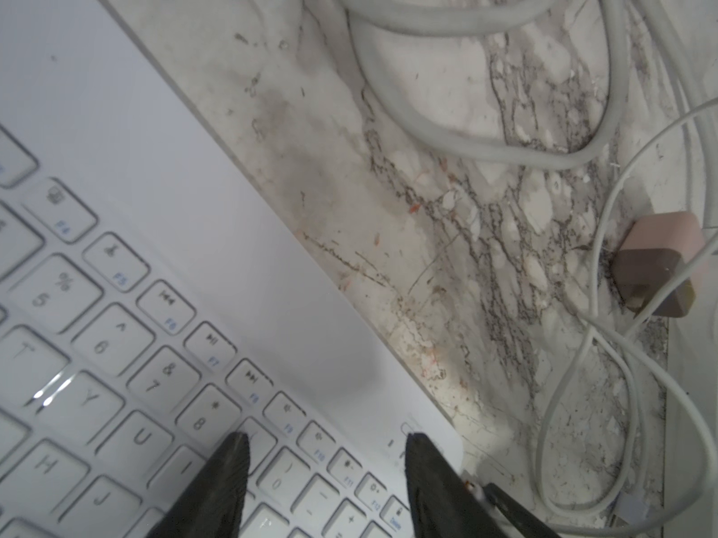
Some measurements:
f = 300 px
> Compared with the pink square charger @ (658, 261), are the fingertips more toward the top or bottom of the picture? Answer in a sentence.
The fingertips are nearer the bottom of the picture than the pink square charger @ (658, 261).
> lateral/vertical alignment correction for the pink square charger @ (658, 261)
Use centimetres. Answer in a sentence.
Go 18.7 cm right and 1.8 cm up.
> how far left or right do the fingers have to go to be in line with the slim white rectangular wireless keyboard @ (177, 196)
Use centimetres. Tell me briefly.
Estimate: 4.1 cm left.
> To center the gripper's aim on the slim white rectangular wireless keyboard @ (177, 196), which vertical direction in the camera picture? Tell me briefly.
Direction: up.
